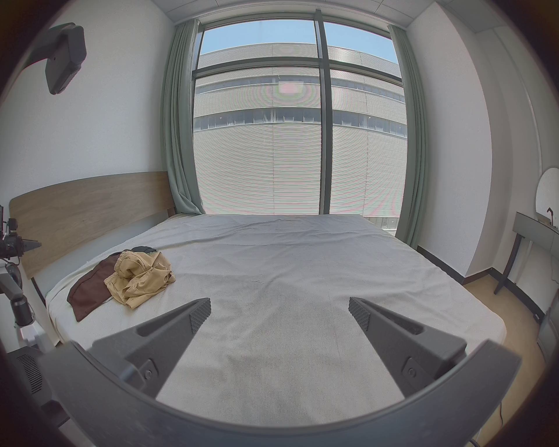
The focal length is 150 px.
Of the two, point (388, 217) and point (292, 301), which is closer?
point (292, 301)

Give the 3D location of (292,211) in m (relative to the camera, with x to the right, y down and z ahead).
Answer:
(0.140, -0.126, 1.569)

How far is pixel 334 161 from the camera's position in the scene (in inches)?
52.51

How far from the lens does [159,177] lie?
1209 mm

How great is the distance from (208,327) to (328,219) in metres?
1.17

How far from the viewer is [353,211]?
4.792ft

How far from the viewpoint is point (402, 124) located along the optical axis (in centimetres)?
115.6

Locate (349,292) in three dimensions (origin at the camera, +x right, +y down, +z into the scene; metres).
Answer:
(0.229, 0.224, 0.439)

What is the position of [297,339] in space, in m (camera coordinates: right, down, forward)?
(0.044, 0.276, 0.303)

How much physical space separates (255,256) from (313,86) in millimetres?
1715

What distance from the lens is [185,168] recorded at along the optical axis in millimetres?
1292

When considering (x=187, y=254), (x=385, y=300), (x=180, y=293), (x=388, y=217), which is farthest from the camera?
(x=388, y=217)

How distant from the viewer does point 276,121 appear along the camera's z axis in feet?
4.28

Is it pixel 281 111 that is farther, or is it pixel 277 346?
pixel 281 111

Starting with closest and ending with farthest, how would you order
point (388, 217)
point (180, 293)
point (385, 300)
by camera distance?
point (385, 300), point (180, 293), point (388, 217)

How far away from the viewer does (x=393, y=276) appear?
1.627ft

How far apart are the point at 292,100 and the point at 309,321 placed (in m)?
1.74

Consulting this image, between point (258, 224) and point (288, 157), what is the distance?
74.9 centimetres

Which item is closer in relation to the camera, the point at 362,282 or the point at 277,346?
the point at 277,346

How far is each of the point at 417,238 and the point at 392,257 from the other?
1.13m

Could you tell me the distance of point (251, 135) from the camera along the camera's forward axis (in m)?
1.33

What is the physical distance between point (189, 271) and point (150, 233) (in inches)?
28.33

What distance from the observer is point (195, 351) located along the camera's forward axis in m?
0.26
